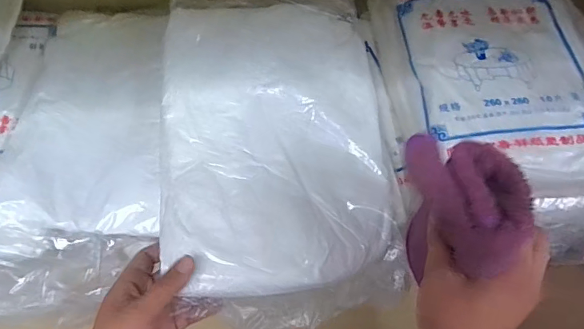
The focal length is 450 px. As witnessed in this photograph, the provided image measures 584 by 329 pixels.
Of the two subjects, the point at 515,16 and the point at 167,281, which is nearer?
the point at 167,281

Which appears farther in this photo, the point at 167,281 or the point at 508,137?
the point at 508,137

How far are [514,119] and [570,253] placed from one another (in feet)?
0.623

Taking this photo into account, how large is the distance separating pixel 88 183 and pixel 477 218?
39.8 centimetres

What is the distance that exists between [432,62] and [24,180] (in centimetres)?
46.5

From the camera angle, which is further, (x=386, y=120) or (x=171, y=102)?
(x=386, y=120)

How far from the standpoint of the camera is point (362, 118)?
1.587 feet

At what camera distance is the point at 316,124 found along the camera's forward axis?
473 millimetres

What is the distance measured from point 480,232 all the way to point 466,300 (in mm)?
58

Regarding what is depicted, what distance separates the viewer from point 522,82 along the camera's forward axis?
1.614 feet

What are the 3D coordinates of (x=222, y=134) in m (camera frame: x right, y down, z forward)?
(-0.075, -0.031, 0.475)

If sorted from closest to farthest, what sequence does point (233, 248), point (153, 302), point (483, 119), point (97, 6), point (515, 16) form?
point (153, 302) < point (233, 248) < point (483, 119) < point (515, 16) < point (97, 6)

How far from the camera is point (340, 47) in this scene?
52.7cm

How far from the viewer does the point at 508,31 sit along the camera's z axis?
0.523m

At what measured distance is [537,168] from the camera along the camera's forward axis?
455 millimetres

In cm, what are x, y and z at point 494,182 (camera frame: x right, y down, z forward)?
(14.3, 1.3, 32.8)

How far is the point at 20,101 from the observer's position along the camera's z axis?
522 mm

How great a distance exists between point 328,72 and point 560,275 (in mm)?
399

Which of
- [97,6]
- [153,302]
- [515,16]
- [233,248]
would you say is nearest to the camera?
[153,302]

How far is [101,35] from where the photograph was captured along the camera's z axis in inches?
22.83

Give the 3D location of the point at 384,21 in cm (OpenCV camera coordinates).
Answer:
(11.6, -18.0, 57.6)

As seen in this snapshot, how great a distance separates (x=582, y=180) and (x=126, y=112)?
0.499m

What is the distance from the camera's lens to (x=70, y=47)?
1.852 ft
